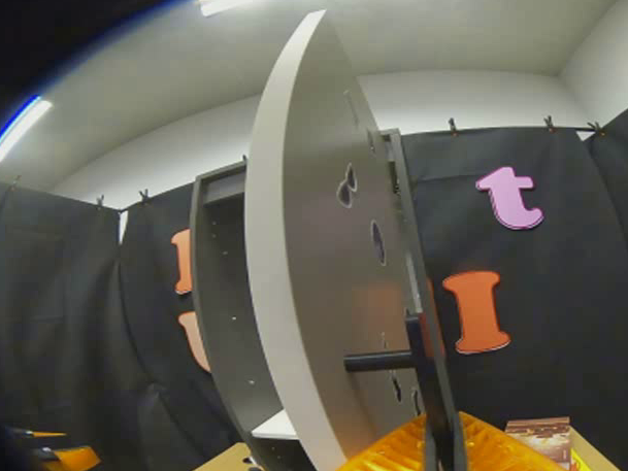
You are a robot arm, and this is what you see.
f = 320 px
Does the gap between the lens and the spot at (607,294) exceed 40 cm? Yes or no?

yes

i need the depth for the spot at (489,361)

about 78.1 cm

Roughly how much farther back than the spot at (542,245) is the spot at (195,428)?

about 16.1 cm

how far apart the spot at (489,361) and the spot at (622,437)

about 72.6 cm

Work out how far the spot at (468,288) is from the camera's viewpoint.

about 87.7 cm

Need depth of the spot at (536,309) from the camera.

about 76.9 cm

